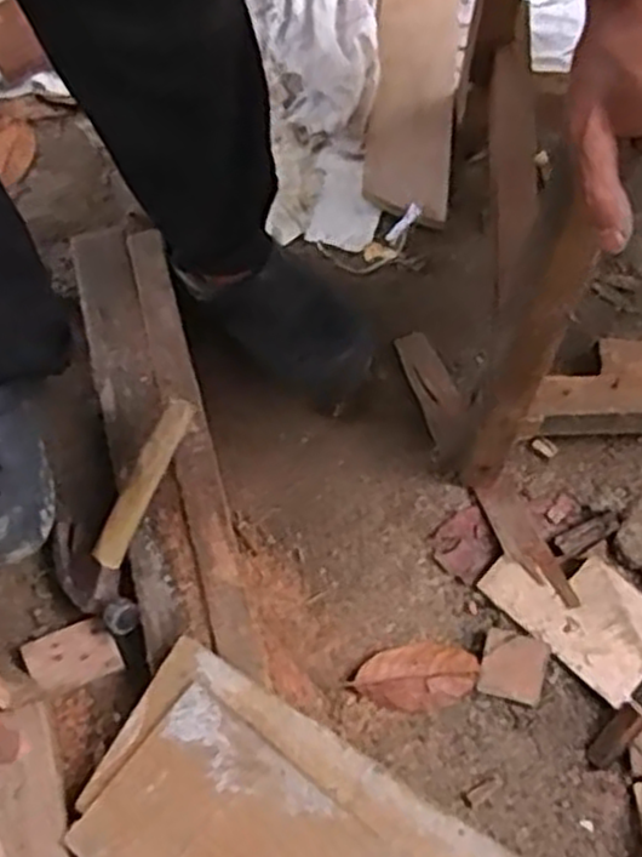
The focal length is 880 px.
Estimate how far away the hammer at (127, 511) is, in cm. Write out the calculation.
Edges: (176, 399), (113, 636)
Physical size across the view ≈ 23.2 cm
Apparent size = √((176 − 113)² + (636 − 399)²) = 245 px
Depth = focal length × physical size / apparent size = 880 × 23.2 / 245 = 83.3 cm
